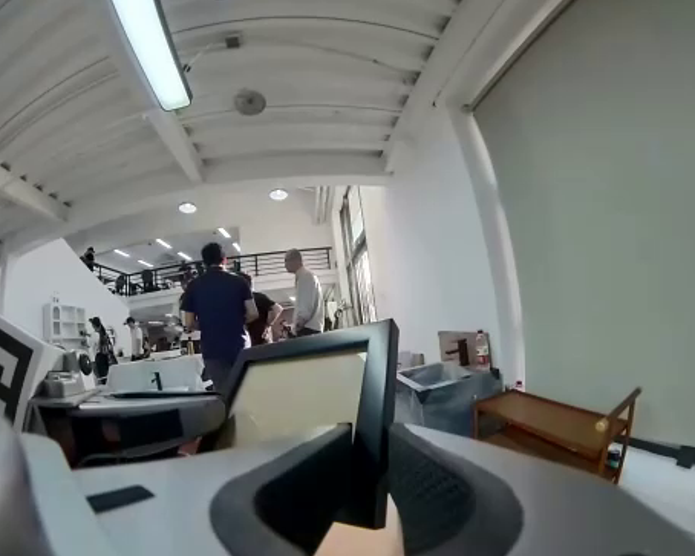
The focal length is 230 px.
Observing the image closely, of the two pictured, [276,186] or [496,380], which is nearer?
[496,380]

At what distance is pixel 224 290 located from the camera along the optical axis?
5.709 ft

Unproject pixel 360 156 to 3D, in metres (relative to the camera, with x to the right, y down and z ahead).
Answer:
(0.122, -1.334, 2.456)

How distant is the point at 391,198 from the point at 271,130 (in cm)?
142.0

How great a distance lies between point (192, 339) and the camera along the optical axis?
2281mm

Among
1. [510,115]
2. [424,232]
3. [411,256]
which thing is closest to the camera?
[510,115]

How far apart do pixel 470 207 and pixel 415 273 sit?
0.938 metres

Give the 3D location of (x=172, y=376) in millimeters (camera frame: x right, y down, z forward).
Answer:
(-1729, 883, 1869)

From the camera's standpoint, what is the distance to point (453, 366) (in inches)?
53.33

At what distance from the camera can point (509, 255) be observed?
121.0cm

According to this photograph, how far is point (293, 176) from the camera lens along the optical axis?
2306 mm

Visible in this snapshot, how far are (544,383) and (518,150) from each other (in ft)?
4.444

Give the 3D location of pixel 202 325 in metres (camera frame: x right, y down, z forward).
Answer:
(-1.133, 0.339, 1.652)

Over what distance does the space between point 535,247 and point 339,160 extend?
2062 millimetres

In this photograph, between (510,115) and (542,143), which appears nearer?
(542,143)

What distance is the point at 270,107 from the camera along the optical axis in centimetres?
169.9

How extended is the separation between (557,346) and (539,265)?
0.449 metres

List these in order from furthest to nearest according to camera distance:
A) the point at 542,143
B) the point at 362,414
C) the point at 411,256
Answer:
the point at 411,256
the point at 542,143
the point at 362,414

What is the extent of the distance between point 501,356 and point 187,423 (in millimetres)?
1404

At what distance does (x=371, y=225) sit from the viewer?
3.486 m

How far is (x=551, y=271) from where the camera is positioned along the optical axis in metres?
0.947

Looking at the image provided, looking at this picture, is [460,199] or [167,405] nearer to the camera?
[167,405]

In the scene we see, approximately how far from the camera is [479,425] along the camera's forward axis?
0.949 meters
